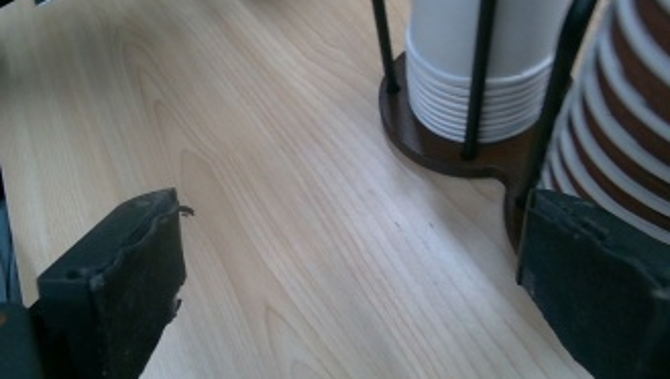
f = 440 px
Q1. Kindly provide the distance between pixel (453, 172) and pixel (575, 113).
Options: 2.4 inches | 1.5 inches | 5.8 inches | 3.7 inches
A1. 3.7 inches

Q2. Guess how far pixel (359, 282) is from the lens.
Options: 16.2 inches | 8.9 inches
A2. 8.9 inches

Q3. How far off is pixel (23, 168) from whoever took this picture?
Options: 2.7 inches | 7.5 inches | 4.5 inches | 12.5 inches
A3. 12.5 inches

